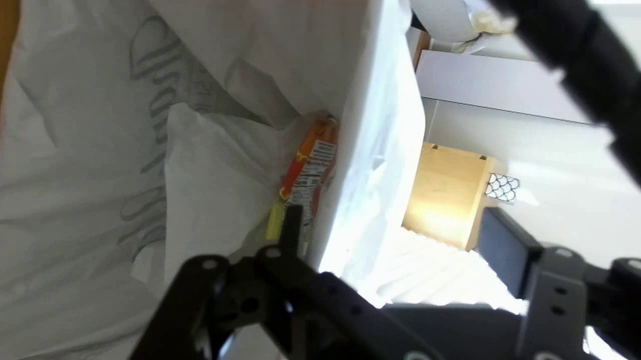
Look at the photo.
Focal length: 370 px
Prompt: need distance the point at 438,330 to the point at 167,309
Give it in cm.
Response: approx. 6.6 cm

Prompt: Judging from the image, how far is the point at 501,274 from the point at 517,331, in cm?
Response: approx. 5.9 cm

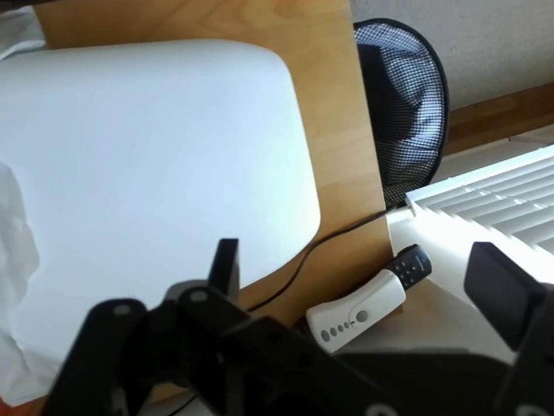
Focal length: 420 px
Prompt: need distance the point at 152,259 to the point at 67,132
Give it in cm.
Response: approx. 11.3 cm

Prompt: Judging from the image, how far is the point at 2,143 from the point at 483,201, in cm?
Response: approx. 75.5 cm

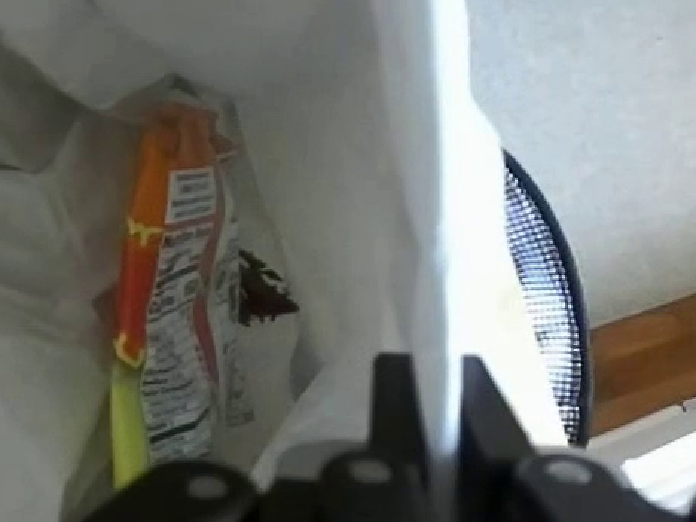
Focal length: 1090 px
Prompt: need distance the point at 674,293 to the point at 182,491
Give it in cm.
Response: approx. 169.6 cm

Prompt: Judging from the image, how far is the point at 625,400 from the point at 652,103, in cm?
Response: approx. 46.8 cm

